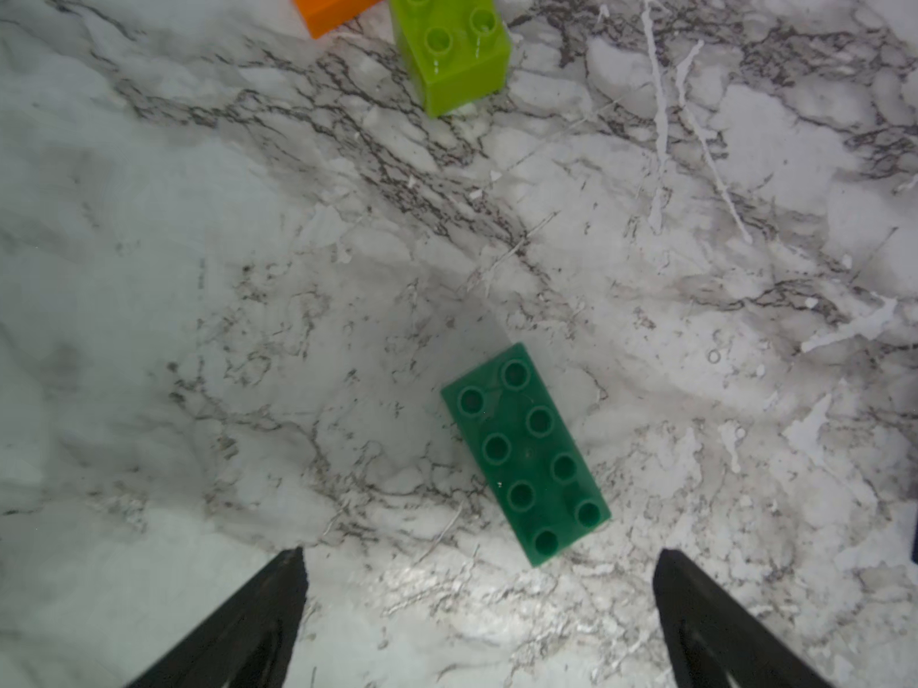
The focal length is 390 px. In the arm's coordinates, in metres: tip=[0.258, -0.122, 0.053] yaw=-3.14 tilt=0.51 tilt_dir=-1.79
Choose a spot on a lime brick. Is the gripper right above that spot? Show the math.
Lime brick: at (454, 53)
Where the gripper would land: (458, 501)
Offset right in the image ≈ -0.003 m
Offset up in the image ≈ 0.141 m
Image right, in the arm's axes = (cos(yaw), sin(yaw)) = (cos(-3.14), sin(-3.14)) = (-1.000, -0.002)
Image up, in the arm's axes = (-sin(yaw), cos(yaw)) = (0.002, -1.000)
Move = offset right × image right + offset up × image up = -0.003 × (-1.000, -0.002) + 0.141 × (0.002, -1.000) = (0.003, -0.141) m
Target = tip + move = (0.258, -0.122) + (0.003, -0.141) = (0.261, -0.263) m
Distance to move = √(0.003² + (-0.141)²) = 0.141 m
Lined up (within 0.02 m)? 0.141 ≥ 0.02, so no
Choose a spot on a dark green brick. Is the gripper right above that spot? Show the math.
Dark green brick: at (525, 456)
Where the gripper would land: (458, 501)
Offset right in the image ≈ 0.020 m
Offset up in the image ≈ 0.019 m
Image right, in the arm's axes = (cos(yaw), sin(yaw)) = (cos(-3.14), sin(-3.14)) = (-1.000, -0.002)
Image up, in the arm's axes = (-sin(yaw), cos(yaw)) = (0.002, -1.000)
Move = offset right × image right + offset up × image up = 0.020 × (-1.000, -0.002) + 0.019 × (0.002, -1.000) = (-0.020, -0.019) m
Target = tip + move = (0.258, -0.122) + (-0.020, -0.019) = (0.238, -0.141) m
Distance to move = √((-0.020)² + (-0.019)²) = 0.028 m
Lined up (within 0.02 m)? 0.028 ≥ 0.02, so no
